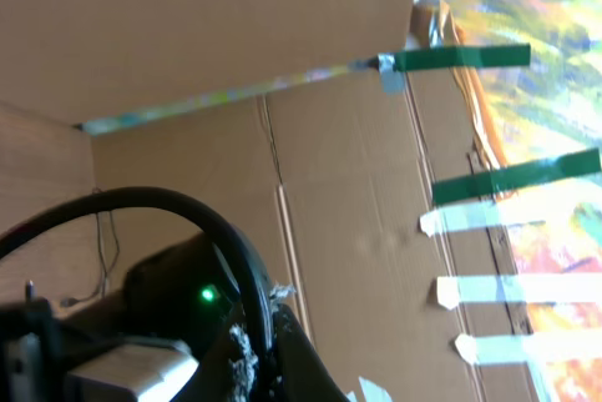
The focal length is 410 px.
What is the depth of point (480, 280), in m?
0.79
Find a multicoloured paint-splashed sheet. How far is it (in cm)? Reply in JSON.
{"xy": [575, 3], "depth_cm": 81.1}
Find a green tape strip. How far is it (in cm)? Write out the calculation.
Location: (547, 170)
Endpoints: (432, 194), (600, 159)
Size in pixels = sqrt((600 - 432)^2 + (194 - 159)^2) = 172 px
True size: about 31.8 cm
Depth = focal length * true size / size in pixels = 410 * 31.8 / 172 = 75.8 cm
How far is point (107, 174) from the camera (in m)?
0.97
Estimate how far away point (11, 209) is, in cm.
71.5
